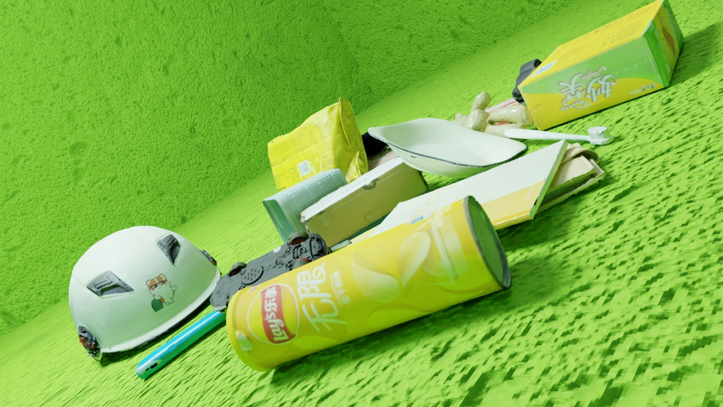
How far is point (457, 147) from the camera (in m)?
0.627
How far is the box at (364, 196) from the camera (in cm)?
69.3
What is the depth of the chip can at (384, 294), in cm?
39.6
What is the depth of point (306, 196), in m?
0.732
